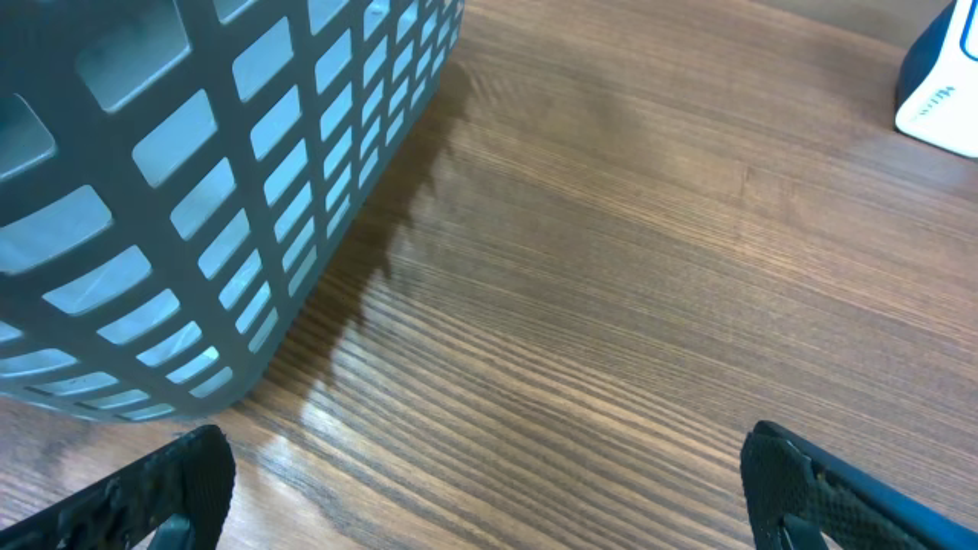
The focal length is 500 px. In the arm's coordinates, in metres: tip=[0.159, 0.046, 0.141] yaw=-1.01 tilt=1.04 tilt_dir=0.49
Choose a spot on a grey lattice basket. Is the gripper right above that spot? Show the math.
Grey lattice basket: at (161, 203)
Spot straight below the gripper: (444, 535)
Offset right in the image ≈ -0.082 m
Offset up in the image ≈ 0.057 m
Image right, in the arm's axes = (cos(yaw), sin(yaw)) = (cos(-1.01), sin(-1.01)) = (0.532, -0.847)
Image up, in the arm's axes = (-sin(yaw), cos(yaw)) = (0.847, 0.532)
Move = offset right · image right + offset up · image up = -0.082 · (0.532, -0.847) + 0.057 · (0.847, 0.532) = (0.005, 0.100) m
Target = tip + move = (0.159, 0.046) + (0.005, 0.100) = (0.164, 0.146) m
Length of the move = √(0.005² + 0.100²) = 0.100 m
Lined up (within 0.02 m)? 0.100 ≥ 0.02, so no
